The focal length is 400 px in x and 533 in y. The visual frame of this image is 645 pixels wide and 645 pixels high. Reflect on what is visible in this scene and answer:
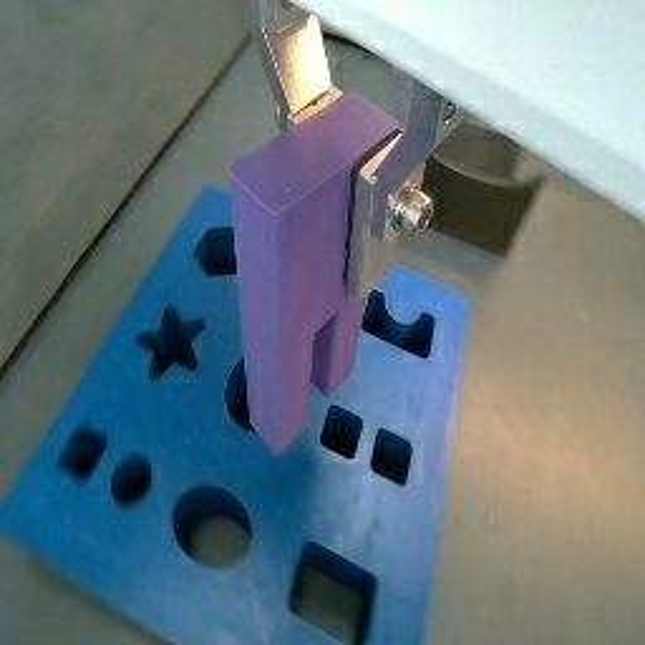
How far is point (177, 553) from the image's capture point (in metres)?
0.210

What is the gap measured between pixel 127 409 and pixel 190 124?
0.306m

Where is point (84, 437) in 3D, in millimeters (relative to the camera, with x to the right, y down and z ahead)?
(-142, 52, 241)

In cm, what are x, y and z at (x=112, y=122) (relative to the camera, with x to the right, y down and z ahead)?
(-20.0, -15.0, 38.5)

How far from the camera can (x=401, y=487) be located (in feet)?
0.773

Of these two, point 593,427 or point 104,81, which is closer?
point 593,427

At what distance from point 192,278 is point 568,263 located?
1.207 feet

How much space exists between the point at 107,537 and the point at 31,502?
0.152 ft

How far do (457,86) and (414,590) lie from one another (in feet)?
0.652

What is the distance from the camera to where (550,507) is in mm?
288

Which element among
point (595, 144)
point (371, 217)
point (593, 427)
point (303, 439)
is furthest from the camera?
point (593, 427)

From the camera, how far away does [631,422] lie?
0.324 metres

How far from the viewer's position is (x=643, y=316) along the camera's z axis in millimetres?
376

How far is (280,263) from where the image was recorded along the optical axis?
0.395ft

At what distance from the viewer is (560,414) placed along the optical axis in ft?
1.060

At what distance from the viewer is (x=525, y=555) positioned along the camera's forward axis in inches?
10.69

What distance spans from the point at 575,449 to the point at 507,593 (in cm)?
11.0

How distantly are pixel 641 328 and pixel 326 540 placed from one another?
0.348 meters

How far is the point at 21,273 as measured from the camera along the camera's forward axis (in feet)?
1.033

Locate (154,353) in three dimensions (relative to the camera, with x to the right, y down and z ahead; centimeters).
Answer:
(-11.0, 1.5, 27.1)

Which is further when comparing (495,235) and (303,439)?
(495,235)

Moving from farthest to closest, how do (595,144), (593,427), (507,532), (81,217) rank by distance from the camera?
(81,217), (593,427), (507,532), (595,144)

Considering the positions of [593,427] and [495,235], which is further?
[495,235]
